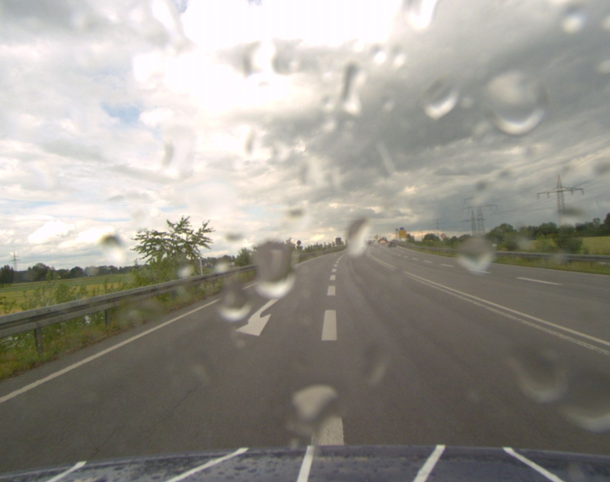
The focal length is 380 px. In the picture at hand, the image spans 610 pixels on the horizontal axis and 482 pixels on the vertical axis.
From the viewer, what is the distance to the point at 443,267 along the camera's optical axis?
2463cm

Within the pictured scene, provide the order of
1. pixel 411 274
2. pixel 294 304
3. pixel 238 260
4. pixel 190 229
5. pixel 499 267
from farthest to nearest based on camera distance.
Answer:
pixel 238 260 > pixel 190 229 > pixel 499 267 > pixel 411 274 > pixel 294 304

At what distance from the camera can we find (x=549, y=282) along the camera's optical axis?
14.8 m

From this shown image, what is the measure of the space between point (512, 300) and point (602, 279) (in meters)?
6.98

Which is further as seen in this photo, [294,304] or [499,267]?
[499,267]

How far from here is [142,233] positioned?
2840 cm

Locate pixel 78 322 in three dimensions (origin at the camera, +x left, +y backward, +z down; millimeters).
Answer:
(4073, -6973, 1477)

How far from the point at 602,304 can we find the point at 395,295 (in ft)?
17.6

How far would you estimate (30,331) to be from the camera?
594 centimetres

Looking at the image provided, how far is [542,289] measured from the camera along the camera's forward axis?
12354 millimetres

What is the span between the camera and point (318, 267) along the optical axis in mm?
30363

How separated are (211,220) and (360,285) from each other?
18.1m

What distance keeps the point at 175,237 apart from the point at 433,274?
1906 centimetres

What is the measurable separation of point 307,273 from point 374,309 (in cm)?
1413

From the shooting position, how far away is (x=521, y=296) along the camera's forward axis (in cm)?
1099

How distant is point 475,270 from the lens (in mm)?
21115

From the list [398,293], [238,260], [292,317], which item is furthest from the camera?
[238,260]

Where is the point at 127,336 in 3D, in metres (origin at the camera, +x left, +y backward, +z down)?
(3.62, -7.90, 1.98)

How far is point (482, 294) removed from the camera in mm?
11850

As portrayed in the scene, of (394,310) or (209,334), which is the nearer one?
(209,334)

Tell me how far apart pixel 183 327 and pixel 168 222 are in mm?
21304

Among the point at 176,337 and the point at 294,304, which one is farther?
the point at 294,304

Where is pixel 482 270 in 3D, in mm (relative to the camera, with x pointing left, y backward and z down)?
(-9857, -20924, 1658)
